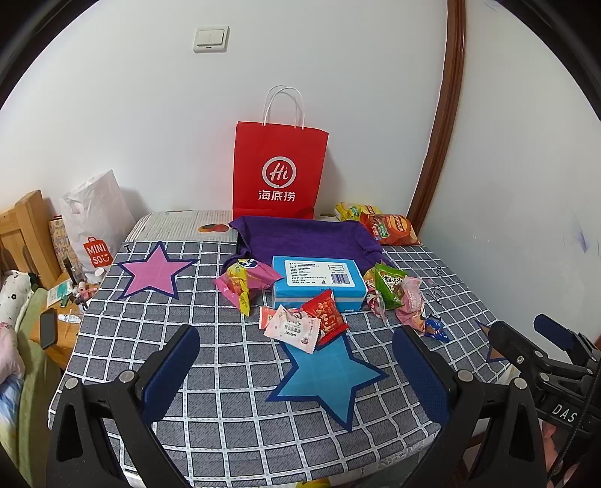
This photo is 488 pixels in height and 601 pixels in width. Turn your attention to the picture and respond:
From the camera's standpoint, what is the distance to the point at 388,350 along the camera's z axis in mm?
333

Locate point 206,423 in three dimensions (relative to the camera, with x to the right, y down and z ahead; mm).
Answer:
(-107, 193, 208)

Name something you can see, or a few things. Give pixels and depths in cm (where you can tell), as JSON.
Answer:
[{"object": "white shopping bag", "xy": [94, 225]}, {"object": "checked table", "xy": [210, 375], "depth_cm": 26.2}, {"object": "red paper bag", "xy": [278, 173], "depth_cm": 54.9}, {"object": "red packet", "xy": [326, 314], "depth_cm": 34.6}, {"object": "green packet", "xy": [389, 284], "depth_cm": 37.6}, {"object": "white-pink packet", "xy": [293, 330], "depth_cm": 32.8}]

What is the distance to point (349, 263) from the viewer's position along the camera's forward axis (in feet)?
1.401

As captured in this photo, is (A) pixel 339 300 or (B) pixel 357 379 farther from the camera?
(A) pixel 339 300

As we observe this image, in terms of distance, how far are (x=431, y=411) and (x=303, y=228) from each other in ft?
1.864

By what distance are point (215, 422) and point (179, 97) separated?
2.312 feet

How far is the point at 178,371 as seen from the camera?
79 mm

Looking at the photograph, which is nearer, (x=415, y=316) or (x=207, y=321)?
(x=207, y=321)

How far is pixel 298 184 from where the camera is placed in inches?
22.75

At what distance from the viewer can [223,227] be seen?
597 millimetres

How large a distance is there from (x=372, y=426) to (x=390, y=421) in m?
0.029

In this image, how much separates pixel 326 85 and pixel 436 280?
2.041ft

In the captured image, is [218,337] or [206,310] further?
[206,310]

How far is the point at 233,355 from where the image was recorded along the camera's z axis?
0.976 ft

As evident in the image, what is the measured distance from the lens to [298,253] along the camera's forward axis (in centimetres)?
53.4

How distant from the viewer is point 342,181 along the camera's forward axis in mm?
730

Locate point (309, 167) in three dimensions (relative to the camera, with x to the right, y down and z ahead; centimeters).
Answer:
(3.2, -23.8, 55.6)
